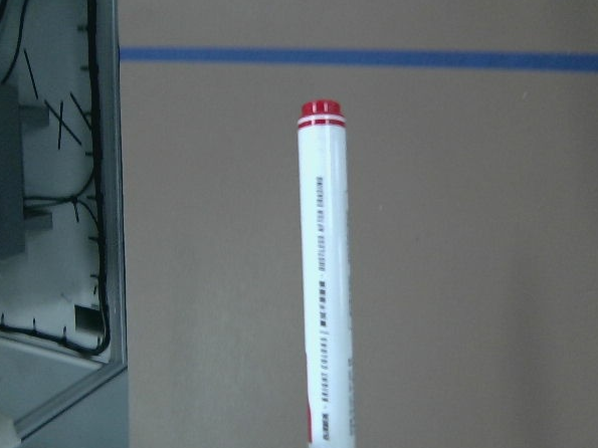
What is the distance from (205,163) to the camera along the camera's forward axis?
0.362 meters

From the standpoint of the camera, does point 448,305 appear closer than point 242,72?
Yes

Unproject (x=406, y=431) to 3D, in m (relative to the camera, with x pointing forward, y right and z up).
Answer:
(0.349, 0.081, -0.157)

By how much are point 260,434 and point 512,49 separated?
1.136ft

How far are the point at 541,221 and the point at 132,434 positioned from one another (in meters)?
0.402

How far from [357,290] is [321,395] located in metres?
0.207

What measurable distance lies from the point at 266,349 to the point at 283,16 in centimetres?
25.0

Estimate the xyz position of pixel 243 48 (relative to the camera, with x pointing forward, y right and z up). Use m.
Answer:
(0.336, -0.039, 0.125)

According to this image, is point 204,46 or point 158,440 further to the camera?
point 158,440

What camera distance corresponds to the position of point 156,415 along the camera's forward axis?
1.407 ft

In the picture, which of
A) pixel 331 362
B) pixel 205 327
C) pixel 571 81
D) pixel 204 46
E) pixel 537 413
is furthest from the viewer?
pixel 205 327

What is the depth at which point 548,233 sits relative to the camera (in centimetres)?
29.4

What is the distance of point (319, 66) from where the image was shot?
12.55 inches

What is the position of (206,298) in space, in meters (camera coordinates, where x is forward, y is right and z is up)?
(0.386, -0.077, -0.062)

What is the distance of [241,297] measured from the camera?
1.229ft

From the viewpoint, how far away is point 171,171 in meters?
0.374

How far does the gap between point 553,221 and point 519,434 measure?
0.150 meters

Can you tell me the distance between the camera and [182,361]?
1.333 feet

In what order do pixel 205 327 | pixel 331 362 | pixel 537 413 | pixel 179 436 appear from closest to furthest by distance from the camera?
pixel 331 362
pixel 537 413
pixel 205 327
pixel 179 436

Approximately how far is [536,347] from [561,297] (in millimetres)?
36

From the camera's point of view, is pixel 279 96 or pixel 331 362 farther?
pixel 279 96

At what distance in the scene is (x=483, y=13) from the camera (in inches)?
11.05

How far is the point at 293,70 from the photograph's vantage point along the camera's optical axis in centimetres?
32.5
